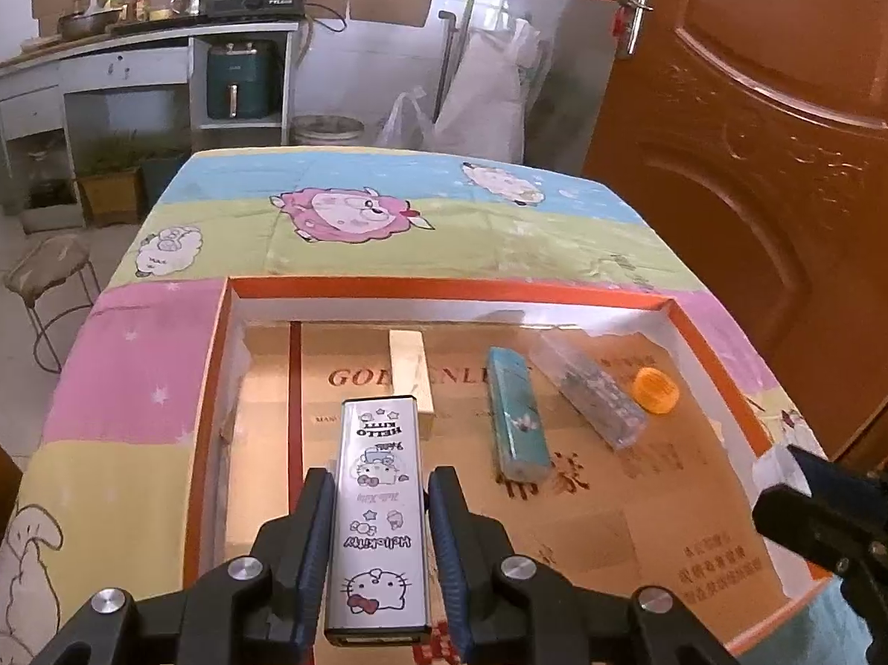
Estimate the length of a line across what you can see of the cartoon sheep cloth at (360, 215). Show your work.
Physical size ≈ 11.4 cm
Edges: (286, 215), (420, 215)
Apparent size = 420 - 286 = 134 px
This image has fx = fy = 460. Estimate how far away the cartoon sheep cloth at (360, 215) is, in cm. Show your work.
Distance from the camera = focal length × physical size / apparent size = 460 × 11.4 / 134 = 39.1 cm
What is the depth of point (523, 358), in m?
0.24
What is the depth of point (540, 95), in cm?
135.4
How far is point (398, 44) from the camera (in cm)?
156.6
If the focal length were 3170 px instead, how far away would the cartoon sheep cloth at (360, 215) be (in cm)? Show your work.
Distance from the camera = focal length × physical size / apparent size = 3170 × 11.4 / 134 = 269.7 cm
